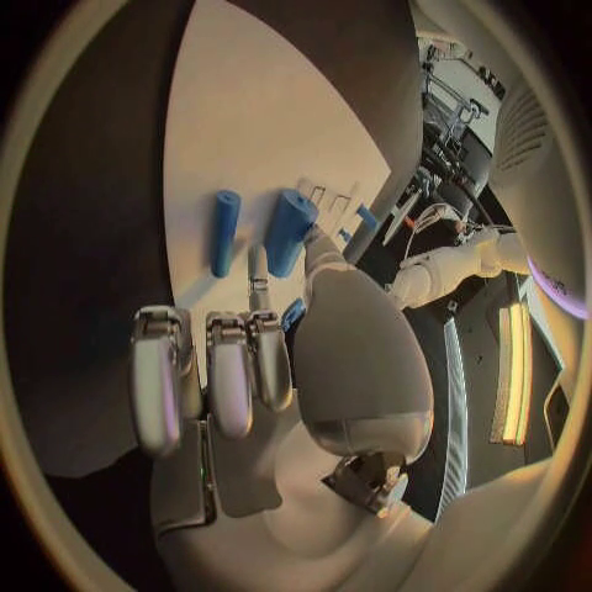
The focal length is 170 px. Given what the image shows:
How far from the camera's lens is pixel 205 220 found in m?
0.09

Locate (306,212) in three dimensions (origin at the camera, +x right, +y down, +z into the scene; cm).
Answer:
(1.1, -5.1, 12.0)

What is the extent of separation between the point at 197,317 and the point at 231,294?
3.9cm

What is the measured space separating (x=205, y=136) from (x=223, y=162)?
0.057ft

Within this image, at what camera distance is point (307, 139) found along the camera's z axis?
0.11m

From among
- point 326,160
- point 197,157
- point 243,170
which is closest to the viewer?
point 197,157

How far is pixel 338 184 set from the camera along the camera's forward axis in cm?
17.6

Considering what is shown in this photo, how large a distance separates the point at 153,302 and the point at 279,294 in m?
0.19

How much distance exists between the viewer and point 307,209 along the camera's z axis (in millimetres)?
124

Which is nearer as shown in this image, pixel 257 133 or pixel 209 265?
pixel 257 133

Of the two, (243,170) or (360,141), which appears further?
(360,141)

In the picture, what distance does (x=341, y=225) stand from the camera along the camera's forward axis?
0.26m

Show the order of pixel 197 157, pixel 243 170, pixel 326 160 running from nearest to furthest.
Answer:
pixel 197 157, pixel 243 170, pixel 326 160

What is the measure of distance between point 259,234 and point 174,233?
0.242 ft

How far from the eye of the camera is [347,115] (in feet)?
0.36

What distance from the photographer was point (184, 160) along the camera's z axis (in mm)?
62

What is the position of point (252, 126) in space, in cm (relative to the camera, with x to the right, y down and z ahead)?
(-2.2, -7.7, 7.4)

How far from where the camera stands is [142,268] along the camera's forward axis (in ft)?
0.26

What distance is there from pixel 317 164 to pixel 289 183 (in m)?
0.03

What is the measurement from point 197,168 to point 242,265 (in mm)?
87

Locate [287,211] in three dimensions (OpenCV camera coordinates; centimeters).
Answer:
(-0.3, -5.3, 12.3)

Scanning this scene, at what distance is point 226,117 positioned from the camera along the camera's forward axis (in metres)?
0.06

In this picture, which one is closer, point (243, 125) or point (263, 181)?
point (243, 125)
